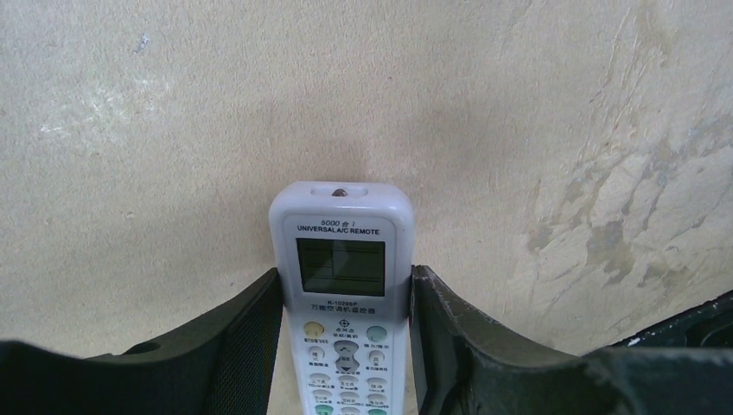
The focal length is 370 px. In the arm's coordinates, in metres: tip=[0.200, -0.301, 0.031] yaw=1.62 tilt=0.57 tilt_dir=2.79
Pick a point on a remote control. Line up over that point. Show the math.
Remote control: pixel (342, 224)
Going straight down, the gripper lands at: (352, 271)
Offset right in the image ≈ -0.007 m
Offset up in the image ≈ 0.028 m
Image right, in the arm's axes = (cos(yaw), sin(yaw)) = (cos(1.62), sin(1.62)) = (-0.049, 0.999)
Image up, in the arm's axes = (-sin(yaw), cos(yaw)) = (-0.999, -0.049)
Move = offset right × image right + offset up × image up = -0.007 × (-0.049, 0.999) + 0.028 × (-0.999, -0.049) = (-0.028, -0.008) m
New position = tip + move = (0.200, -0.301) + (-0.028, -0.008) = (0.172, -0.309) m
Length of the move = √((-0.028)² + (-0.008)²) = 0.029 m
Lined up already (within 0.02 m)? 0.029 ≥ 0.02, so no
